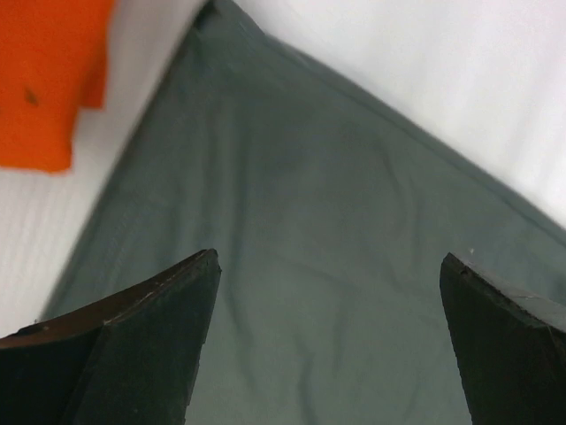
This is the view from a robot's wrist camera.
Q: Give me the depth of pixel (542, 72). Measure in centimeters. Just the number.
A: 24.6
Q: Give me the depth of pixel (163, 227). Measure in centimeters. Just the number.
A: 21.3
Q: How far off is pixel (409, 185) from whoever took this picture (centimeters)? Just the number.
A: 24.1
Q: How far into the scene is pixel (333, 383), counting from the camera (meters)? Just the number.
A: 0.263
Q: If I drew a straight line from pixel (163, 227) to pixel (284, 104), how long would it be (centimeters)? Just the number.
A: 9.3
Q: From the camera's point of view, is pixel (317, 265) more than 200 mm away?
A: Yep
